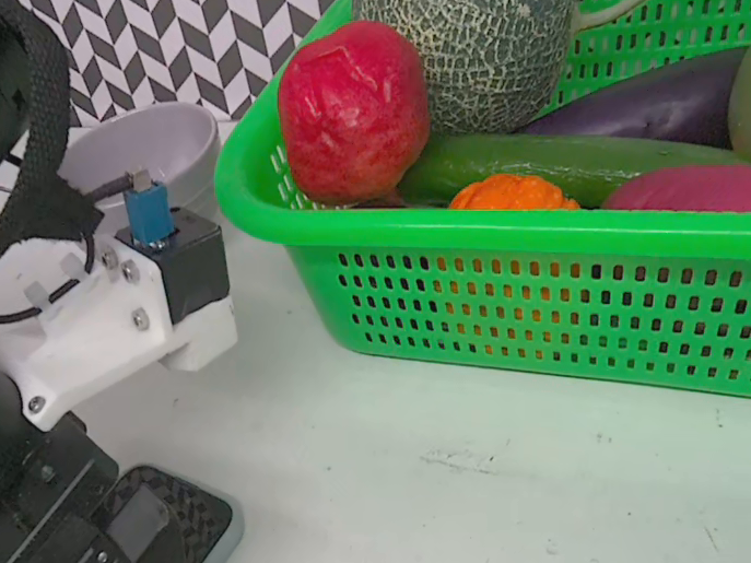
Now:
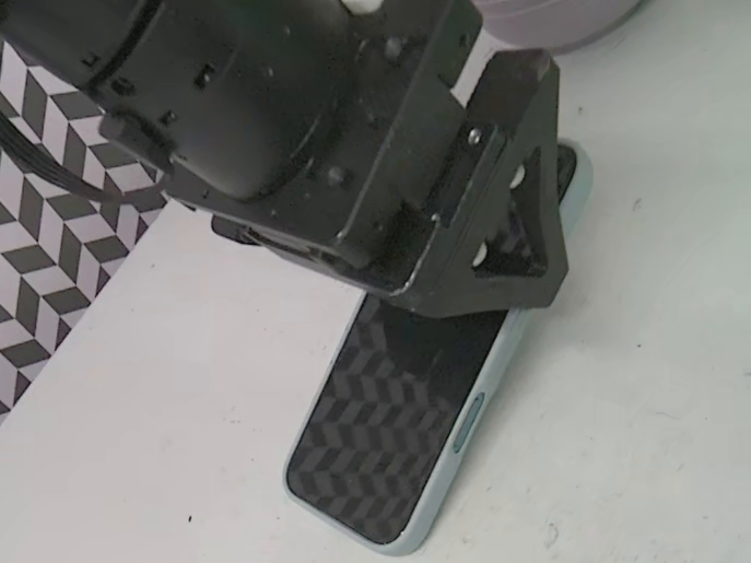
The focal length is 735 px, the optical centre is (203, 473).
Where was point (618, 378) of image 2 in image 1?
hidden
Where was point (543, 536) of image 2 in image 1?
out of view
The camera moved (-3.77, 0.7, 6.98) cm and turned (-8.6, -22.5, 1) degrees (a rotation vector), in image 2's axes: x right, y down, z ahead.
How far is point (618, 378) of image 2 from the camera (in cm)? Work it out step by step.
Same point in image 1: hidden, so can't triangulate
Depth ≈ 24.7 cm
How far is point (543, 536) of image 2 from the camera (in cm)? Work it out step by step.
Same point in image 1: out of view, so can't triangulate
Depth ≈ 23.6 cm
